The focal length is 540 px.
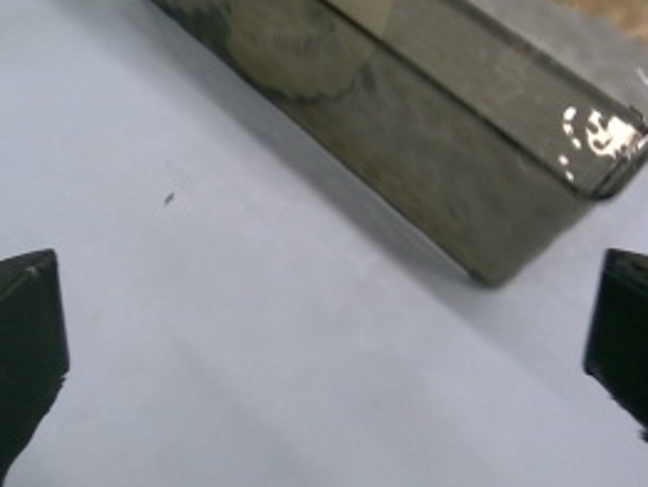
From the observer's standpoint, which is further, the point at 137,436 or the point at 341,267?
the point at 341,267

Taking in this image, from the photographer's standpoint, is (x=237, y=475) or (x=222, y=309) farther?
(x=222, y=309)

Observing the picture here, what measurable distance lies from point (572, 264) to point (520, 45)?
13.8 cm

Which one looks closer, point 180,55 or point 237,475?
point 237,475

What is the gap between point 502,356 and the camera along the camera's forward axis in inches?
8.99

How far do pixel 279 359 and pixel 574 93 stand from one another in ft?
0.72

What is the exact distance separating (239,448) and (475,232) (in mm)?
122

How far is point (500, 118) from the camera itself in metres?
0.29

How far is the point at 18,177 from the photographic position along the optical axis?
0.23 m

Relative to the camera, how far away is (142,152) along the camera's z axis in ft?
0.81

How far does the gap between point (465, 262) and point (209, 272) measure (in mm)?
109

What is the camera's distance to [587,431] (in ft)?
0.72

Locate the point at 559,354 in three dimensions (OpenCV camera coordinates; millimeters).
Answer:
(97, 46, 233)

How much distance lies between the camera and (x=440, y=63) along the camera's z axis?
0.994 ft

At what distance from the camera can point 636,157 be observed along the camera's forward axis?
198 millimetres

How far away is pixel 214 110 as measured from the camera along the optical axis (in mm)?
266

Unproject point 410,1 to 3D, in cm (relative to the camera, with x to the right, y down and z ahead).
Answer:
(5.1, -14.4, 32.4)

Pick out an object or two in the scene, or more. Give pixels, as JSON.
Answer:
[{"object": "dark wire-mesh metal basket", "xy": [445, 172]}]
